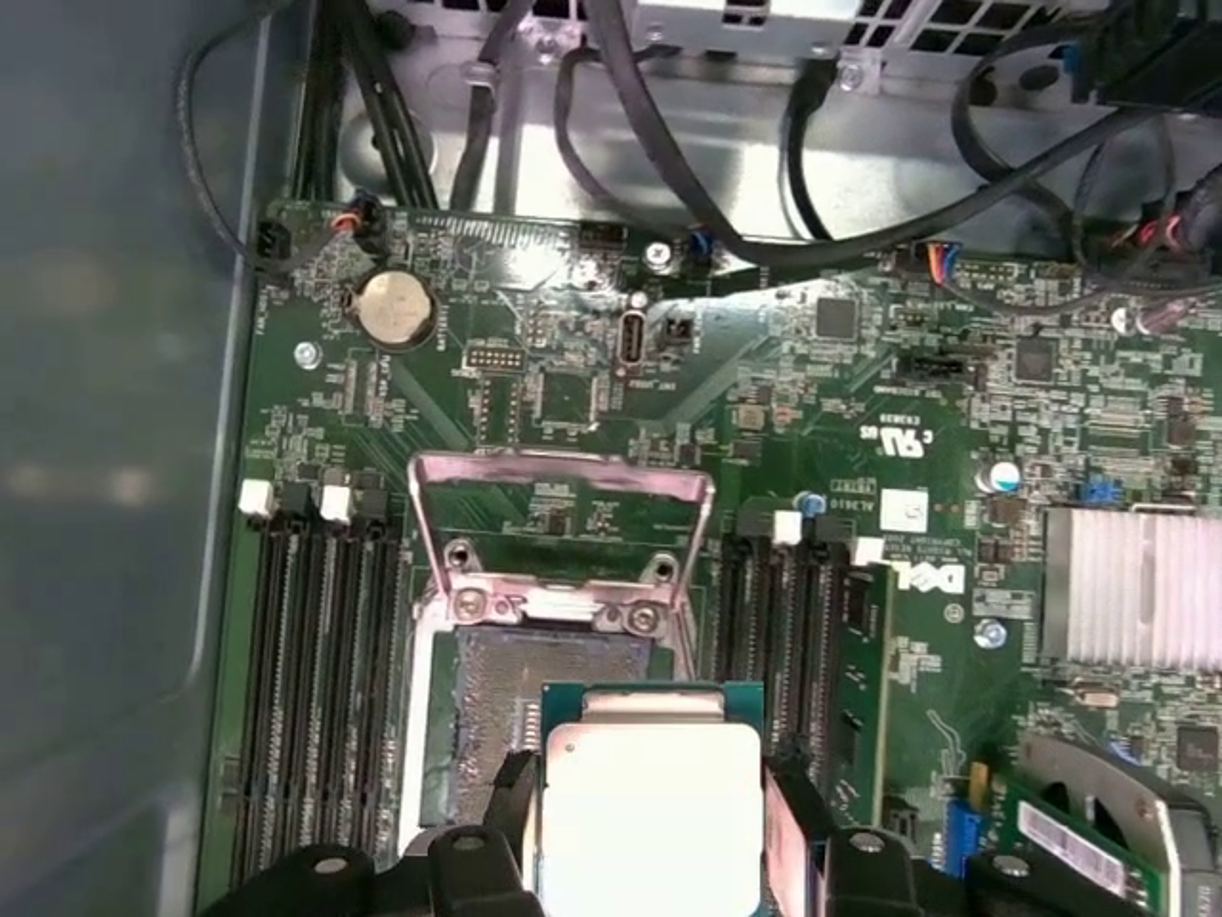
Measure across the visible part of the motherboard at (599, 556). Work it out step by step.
Actual size: about 26.7 cm
Endpoints: (231, 556), (1203, 556)
Size in pixels = 1203 - 231 = 972 px
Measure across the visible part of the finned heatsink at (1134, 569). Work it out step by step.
Actual size: about 4.2 cm
Endpoints: (1131, 665), (1136, 513)
Size in pixels = sqrt((1136 - 1131)^2 + (665 - 513)^2) = 152 px
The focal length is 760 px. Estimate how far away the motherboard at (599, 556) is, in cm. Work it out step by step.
Depth = focal length * actual size / size in pixels = 760 * 26.7 / 972 = 20.9 cm
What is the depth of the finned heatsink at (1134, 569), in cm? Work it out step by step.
Depth = focal length * actual size / size in pixels = 760 * 4.2 / 152 = 21.0 cm
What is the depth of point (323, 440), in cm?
20.9
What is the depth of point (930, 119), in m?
0.233
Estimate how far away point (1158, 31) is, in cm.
15.1
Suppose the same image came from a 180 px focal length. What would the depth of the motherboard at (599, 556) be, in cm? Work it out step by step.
Depth = focal length * actual size / size in pixels = 180 * 26.7 / 972 = 4.9 cm
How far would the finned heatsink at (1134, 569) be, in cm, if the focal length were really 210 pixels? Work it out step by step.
Depth = focal length * actual size / size in pixels = 210 * 4.2 / 152 = 5.8 cm
